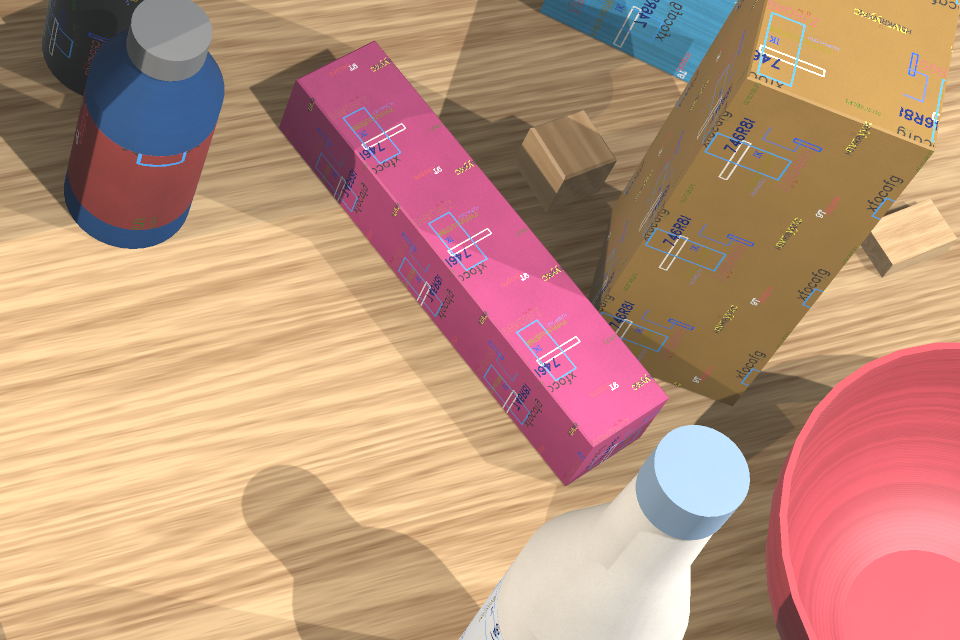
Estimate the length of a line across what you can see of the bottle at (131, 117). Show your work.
True size ≈ 5.1 cm
Endpoints: (81, 105), (211, 138)
Size in the image = √((211 − 81)² + (138 − 105)²) = 134 px
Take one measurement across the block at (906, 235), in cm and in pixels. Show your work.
True size ≈ 2.6 cm
Endpoints: (897, 211), (917, 263)
Size in the image = √((917 − 897)² + (263 − 211)²) = 56 px
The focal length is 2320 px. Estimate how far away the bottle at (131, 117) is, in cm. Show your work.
Depth = focal length × true size / size in the image = 2320 × 5.1 / 134 = 88.3 cm
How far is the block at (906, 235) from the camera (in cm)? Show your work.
Depth = focal length × true size / size in the image = 2320 × 2.6 / 56 = 107.7 cm
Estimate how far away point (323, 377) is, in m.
0.934
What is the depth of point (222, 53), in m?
0.998
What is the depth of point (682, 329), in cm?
94.2
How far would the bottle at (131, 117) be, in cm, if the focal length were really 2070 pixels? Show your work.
Depth = focal length × true size / size in the image = 2070 × 5.1 / 134 = 78.8 cm
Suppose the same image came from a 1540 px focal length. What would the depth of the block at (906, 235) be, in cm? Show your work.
Depth = focal length × true size / size in the image = 1540 × 2.6 / 56 = 71.5 cm
